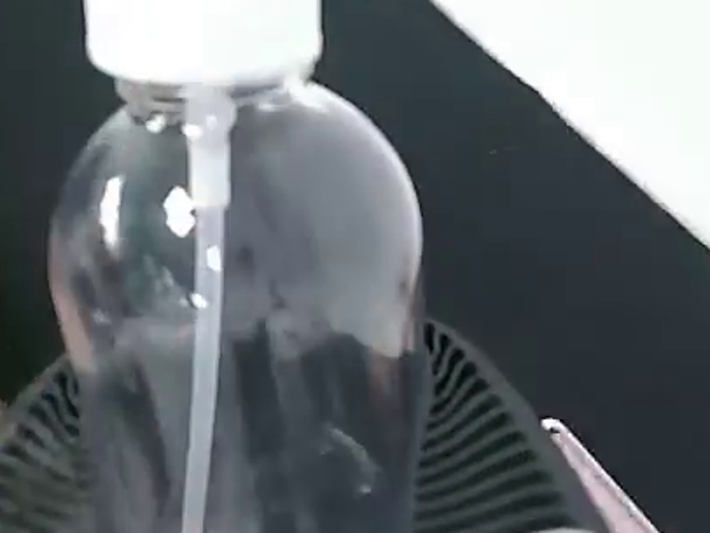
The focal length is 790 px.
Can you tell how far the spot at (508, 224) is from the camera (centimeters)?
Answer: 34.3
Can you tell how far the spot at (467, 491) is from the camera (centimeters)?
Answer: 9.5
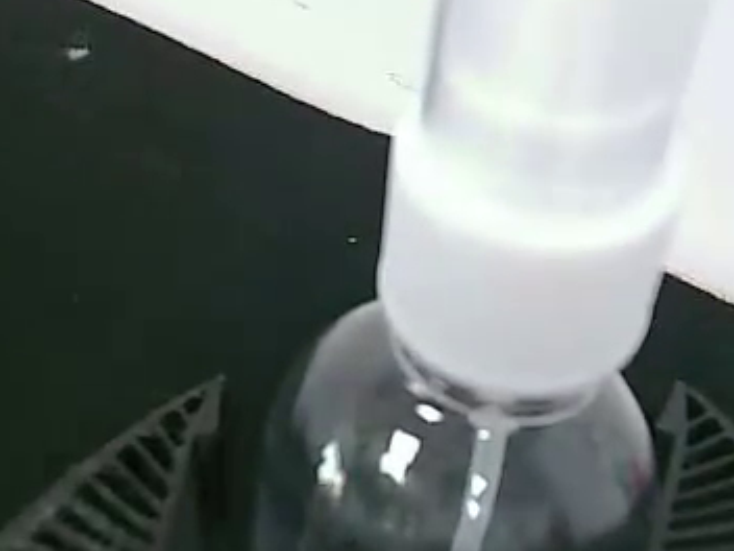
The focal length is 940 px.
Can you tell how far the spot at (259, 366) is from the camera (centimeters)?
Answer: 22.2
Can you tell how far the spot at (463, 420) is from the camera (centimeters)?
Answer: 9.9
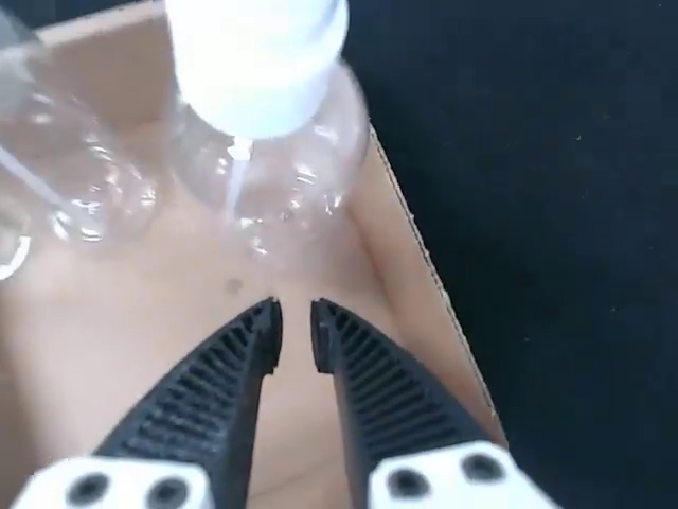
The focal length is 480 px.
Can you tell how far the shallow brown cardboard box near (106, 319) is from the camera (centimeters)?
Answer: 18.4
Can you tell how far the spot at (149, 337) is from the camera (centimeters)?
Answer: 18.3
